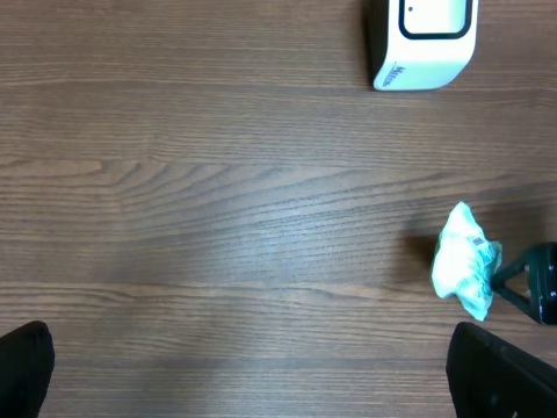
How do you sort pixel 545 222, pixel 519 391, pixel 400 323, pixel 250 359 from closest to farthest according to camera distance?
pixel 519 391, pixel 250 359, pixel 400 323, pixel 545 222

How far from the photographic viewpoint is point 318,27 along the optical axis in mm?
431

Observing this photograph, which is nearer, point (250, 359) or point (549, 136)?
point (250, 359)

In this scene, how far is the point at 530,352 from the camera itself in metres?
0.405

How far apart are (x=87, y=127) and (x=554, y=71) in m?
0.532

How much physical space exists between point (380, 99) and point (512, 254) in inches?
8.58

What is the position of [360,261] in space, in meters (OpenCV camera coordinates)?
(0.082, 0.054, 0.394)

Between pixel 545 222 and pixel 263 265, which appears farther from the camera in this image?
pixel 545 222

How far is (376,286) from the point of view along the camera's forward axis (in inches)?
15.43

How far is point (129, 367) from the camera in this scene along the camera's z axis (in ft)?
1.125

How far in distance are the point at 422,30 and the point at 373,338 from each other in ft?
0.991

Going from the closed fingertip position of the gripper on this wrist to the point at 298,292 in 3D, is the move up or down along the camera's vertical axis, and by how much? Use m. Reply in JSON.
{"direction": "down", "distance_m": 0.049}

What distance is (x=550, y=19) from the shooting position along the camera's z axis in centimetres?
47.8

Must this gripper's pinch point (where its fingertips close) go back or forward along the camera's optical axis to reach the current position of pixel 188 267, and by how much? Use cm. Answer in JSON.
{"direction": "forward", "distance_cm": 27.2}

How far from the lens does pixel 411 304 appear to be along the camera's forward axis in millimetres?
394

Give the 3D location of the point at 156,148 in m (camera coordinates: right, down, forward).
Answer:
(-0.127, -0.063, 0.381)

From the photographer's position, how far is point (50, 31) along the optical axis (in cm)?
38.4

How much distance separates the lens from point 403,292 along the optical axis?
0.395m

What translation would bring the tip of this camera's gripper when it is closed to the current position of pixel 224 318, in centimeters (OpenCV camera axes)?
(-4.4, 7.3, 26.9)

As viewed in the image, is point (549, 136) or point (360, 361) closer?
point (360, 361)

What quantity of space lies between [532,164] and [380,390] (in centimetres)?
29.9

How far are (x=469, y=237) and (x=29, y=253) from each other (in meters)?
0.419

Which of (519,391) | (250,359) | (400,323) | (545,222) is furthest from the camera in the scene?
(545,222)

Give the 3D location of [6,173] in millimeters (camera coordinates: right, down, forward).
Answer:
(-273, -36, 354)

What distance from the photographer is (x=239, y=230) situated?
1.247 ft

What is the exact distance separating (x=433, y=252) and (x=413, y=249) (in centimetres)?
2.1

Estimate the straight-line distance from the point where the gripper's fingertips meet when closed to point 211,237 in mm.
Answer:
286
